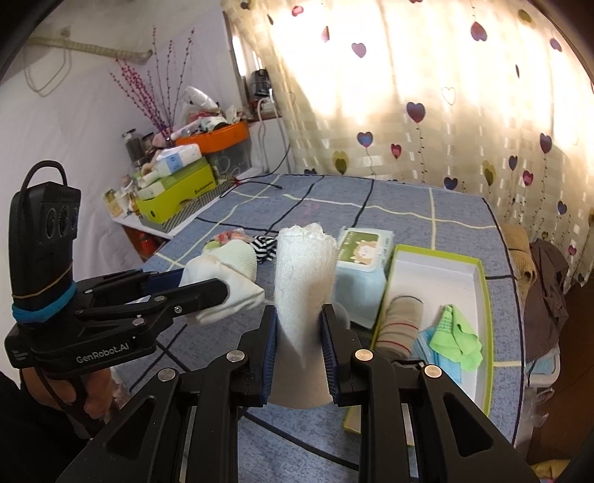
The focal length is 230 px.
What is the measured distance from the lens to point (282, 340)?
0.108 meters

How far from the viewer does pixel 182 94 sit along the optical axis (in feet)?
2.377

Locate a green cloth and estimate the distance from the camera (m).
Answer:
(454, 334), 0.198 m

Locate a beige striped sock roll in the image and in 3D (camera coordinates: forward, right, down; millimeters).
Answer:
(399, 323), at (226, 114, 78)

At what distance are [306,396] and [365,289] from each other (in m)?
0.180

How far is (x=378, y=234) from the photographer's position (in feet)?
1.067

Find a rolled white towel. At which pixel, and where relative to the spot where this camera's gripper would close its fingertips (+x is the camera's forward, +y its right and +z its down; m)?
(304, 268), offset (-0.014, 0.003, -0.029)

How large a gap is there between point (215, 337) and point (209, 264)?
198mm

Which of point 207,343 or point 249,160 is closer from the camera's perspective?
point 207,343

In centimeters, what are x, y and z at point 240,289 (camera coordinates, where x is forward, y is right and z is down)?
(16.0, -4.1, 2.7)

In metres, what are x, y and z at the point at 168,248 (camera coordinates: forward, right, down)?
(0.525, -0.329, -0.012)

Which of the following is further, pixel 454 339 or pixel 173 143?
pixel 173 143

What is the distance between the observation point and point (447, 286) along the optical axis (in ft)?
0.978

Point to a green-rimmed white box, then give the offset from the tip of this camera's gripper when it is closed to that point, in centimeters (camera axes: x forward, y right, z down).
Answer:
(479, 282), offset (13.9, 28.2, 0.9)

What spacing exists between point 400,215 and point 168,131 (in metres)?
1.018

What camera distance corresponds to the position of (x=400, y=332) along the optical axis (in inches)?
8.58

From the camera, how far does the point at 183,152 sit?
0.629m

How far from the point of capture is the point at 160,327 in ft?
0.355

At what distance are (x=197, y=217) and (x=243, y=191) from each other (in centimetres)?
17.2

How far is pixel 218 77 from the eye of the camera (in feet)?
2.281
